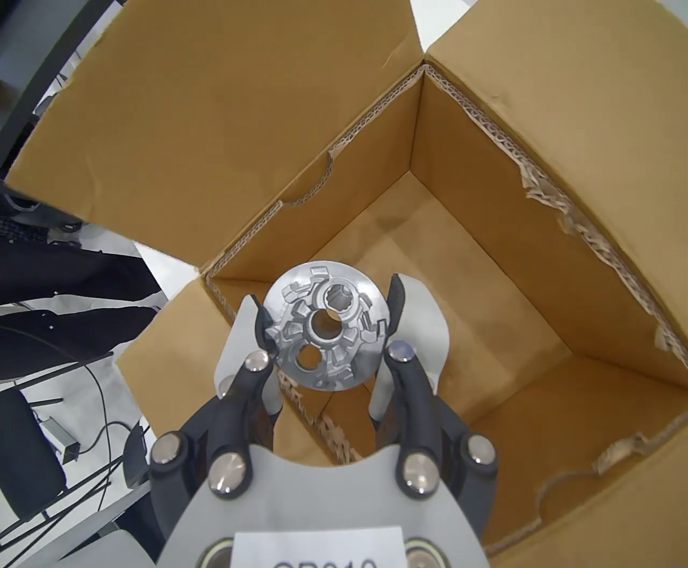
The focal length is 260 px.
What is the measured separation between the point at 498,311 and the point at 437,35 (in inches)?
14.61

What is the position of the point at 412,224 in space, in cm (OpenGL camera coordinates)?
(9.3, 7.2, -31.9)

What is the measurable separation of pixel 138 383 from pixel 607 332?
1.285ft

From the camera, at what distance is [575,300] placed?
20.7cm

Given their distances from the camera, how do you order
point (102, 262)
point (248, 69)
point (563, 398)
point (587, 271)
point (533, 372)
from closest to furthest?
1. point (248, 69)
2. point (587, 271)
3. point (563, 398)
4. point (533, 372)
5. point (102, 262)

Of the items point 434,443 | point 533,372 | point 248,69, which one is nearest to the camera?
point 434,443

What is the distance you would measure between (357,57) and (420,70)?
2.12 inches

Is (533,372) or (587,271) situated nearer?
(587,271)

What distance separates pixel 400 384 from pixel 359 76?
18.4 centimetres

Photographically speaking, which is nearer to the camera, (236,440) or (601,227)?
(236,440)

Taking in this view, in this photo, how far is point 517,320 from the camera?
0.966 ft

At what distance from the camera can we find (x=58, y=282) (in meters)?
0.591

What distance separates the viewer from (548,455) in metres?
0.198

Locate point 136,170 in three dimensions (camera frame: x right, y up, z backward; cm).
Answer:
(-11.1, 6.2, -13.7)

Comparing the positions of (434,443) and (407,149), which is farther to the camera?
(407,149)

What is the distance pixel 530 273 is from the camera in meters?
0.243

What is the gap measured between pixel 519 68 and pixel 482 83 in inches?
0.94

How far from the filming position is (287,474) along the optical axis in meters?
0.058

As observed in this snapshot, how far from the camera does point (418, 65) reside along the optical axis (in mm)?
173

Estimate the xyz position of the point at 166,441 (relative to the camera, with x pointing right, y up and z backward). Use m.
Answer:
(-0.047, -0.043, -0.069)

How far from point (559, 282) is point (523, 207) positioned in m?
0.076

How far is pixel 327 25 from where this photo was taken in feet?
0.430

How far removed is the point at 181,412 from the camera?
204 mm
